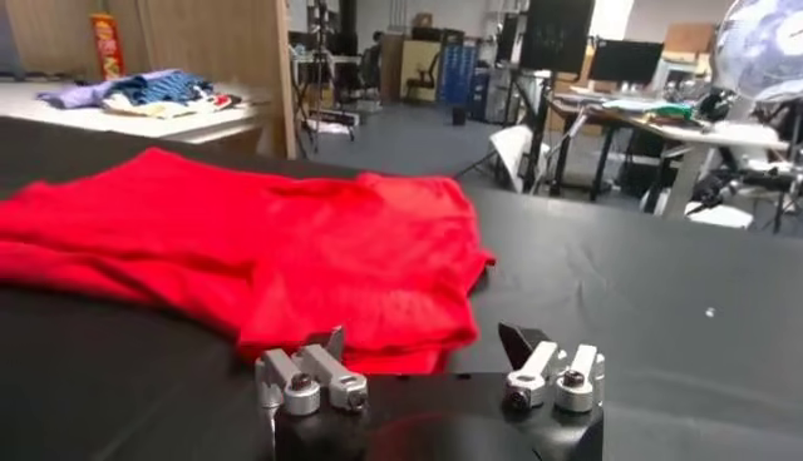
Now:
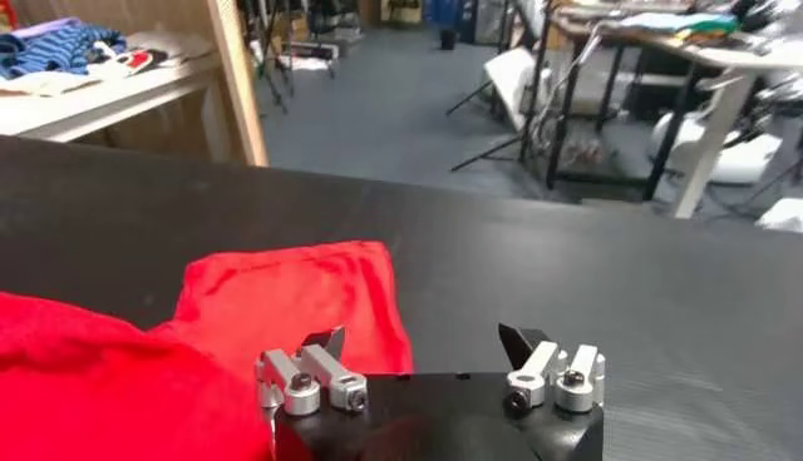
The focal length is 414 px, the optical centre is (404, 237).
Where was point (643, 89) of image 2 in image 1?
[633, 168]
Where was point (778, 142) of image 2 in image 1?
[751, 217]
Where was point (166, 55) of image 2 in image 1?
[240, 100]
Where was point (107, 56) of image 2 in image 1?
[200, 96]
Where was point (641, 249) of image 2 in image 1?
[569, 215]
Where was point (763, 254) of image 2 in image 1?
[645, 222]
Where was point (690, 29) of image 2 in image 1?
[656, 111]
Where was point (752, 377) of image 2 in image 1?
[612, 261]
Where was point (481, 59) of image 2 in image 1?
[487, 132]
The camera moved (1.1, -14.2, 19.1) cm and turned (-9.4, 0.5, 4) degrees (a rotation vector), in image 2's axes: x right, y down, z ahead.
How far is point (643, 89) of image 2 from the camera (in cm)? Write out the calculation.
Same point in image 1: (633, 168)
Lens distortion: small
Without the rotation = (633, 168) rotated by (9.4, -0.5, -4) degrees = (631, 79)
Shift in x = 631 − 643 = -12 px
Pixels from centre = 631 − 404 = 227 px
Depth = (focal length × move right − pixels from centre × move ahead) / shift = (414 × 1.1 − 227 × 19.1) / (-12) = (455.4 − 4335.7) / (-12) = -3880.3 / (-12) = 323.4 cm
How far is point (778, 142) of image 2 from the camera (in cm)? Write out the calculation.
Same point in image 1: (751, 217)
Lens distortion: small
Without the rotation = (751, 217) rotated by (9.4, -0.5, -4) degrees = (749, 123)
Shift in x = 749 − 778 = -29 px
Pixels from centre = 749 − 404 = 345 px
Depth = (focal length × move right − pixels from centre × move ahead) / shift = (414 × 1.1 − 345 × 19.1) / (-29) = (455.4 − 6589.5) / (-29) = -6134.1 / (-29) = 211.5 cm
